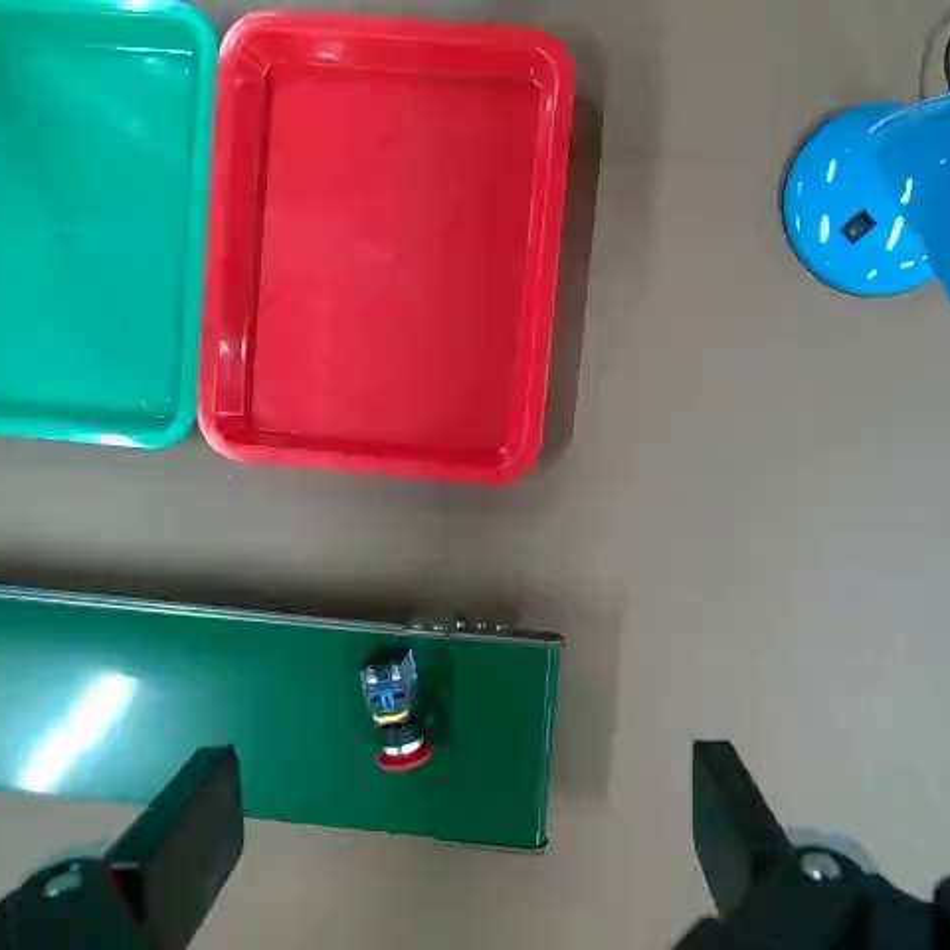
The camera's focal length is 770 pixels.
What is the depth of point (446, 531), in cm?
61.1
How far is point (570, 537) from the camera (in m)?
0.606
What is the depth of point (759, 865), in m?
0.103
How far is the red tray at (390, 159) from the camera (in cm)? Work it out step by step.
Actual size ≈ 26.1 cm
Edge pixels: (210, 234), (558, 259)
Size in the image = √((558 - 210)² + (259 - 234)²) = 349 px
Distance from the camera = focal length × actual size / size in the image = 770 × 26.1 / 349 = 57.6 cm
